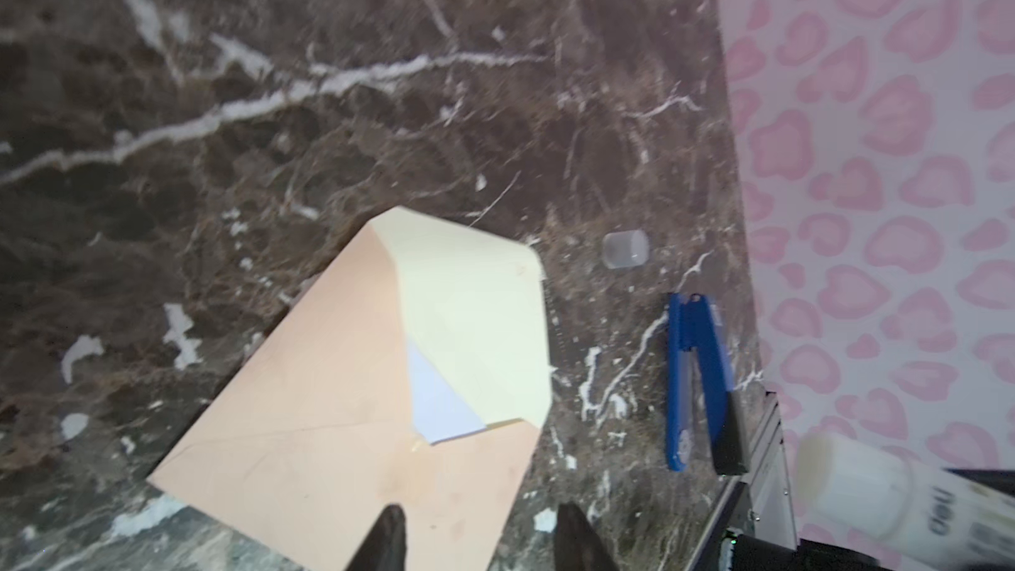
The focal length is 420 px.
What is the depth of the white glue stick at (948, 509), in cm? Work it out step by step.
Actual span ≈ 2.4 cm
Edges: (928, 564), (961, 477)
Apparent span = √((961 - 928)² + (564 - 477)²) = 93 px
Depth = focal length · actual span / apparent span = 420 · 2.4 / 93 = 10.8 cm
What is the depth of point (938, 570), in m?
0.114
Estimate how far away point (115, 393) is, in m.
0.127
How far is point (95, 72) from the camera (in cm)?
12.8
